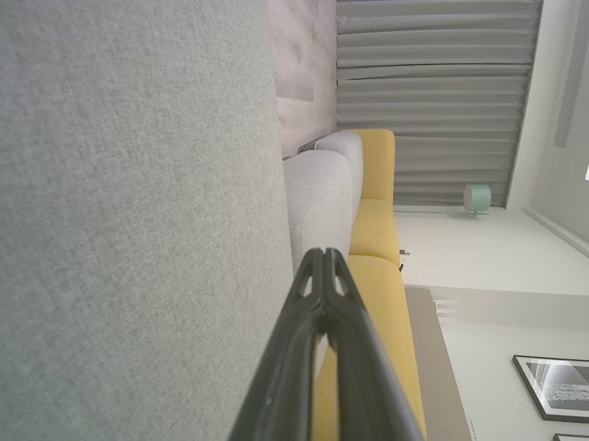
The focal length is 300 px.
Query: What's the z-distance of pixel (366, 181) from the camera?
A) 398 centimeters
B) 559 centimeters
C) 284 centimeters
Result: C
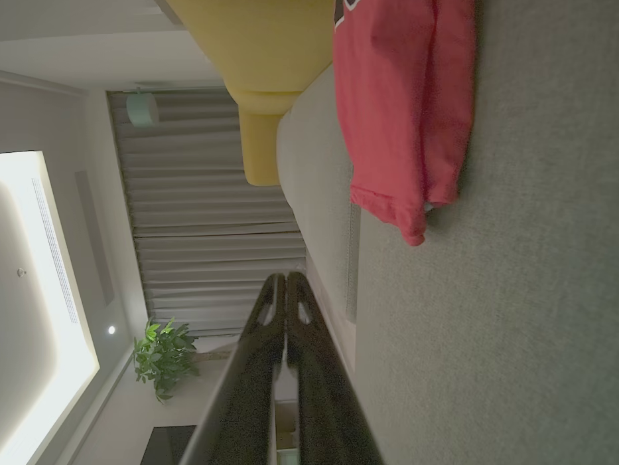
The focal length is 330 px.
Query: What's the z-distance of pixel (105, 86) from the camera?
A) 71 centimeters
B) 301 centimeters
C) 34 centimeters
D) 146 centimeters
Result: B
